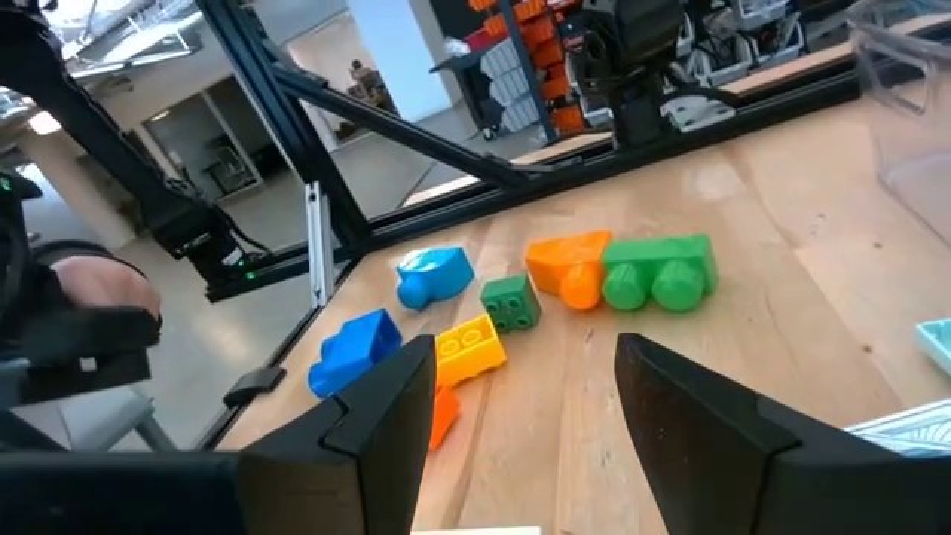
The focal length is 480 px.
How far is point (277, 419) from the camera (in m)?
0.364
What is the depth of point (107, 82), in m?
3.953
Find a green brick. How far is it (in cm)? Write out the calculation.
Position in the image: (510, 302)
Endpoints: (501, 280), (521, 329)
Span in the image = sqrt((521 - 501)^2 + (329 - 280)^2) = 53 px
Physical span ≈ 3.6 cm
Distance from the camera = focal length * physical span / span in the image = 480 * 3.6 / 53 = 32.6 cm
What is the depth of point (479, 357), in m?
0.297
